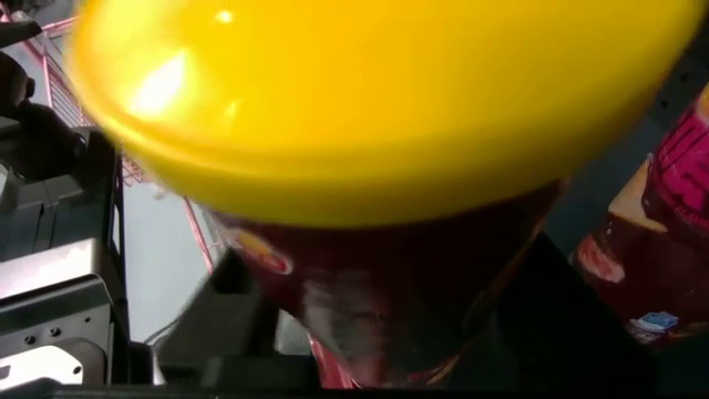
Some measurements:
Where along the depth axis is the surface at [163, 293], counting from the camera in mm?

1304 millimetres.

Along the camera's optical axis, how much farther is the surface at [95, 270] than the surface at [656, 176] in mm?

277 millimetres.

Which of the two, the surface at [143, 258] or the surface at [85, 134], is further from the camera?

The surface at [143, 258].

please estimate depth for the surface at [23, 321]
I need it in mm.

403 millimetres.

